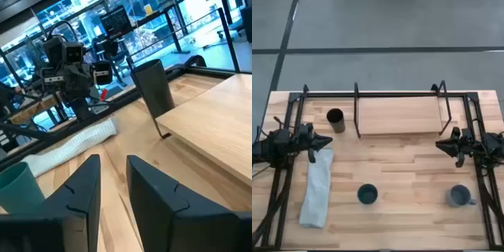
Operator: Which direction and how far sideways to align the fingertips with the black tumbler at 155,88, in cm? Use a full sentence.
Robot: Seen from the wrist camera, the black tumbler at 155,88 is offset from the fingertips by 12 centimeters right.
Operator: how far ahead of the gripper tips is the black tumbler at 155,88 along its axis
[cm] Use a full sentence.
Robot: Projected onto the approach axis, the distance from the fingertips to the black tumbler at 155,88 comes to 42 centimeters.
